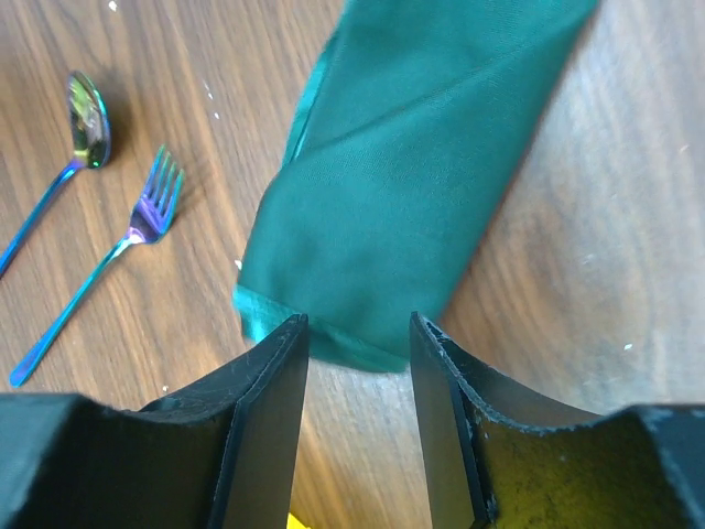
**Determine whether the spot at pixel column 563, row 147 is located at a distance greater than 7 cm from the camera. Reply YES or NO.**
YES

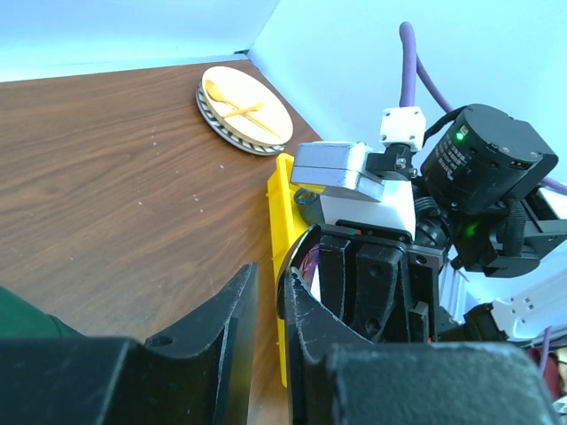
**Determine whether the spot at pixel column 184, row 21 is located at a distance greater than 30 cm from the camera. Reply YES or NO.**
YES

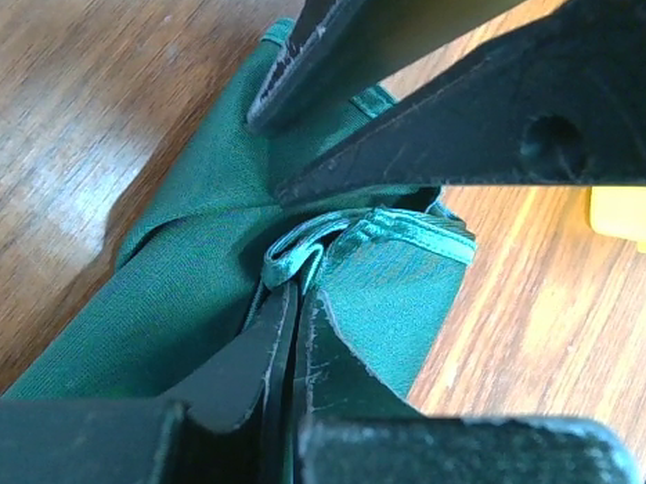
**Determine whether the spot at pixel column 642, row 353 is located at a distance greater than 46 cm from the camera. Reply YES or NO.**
NO

